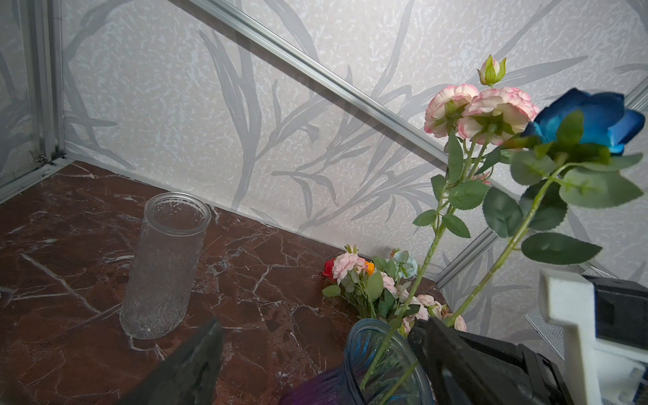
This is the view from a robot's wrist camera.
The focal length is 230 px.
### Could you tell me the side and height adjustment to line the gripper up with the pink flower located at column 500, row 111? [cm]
right 20.3, then up 5.8

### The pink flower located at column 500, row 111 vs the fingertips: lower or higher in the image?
Higher.

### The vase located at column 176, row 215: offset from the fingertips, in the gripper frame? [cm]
left 17.6, then down 5.1, then forward 18.2

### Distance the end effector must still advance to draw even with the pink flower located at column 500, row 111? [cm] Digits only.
20.7

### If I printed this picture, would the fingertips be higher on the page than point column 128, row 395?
Yes.

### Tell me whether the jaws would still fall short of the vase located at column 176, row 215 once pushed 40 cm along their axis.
No.

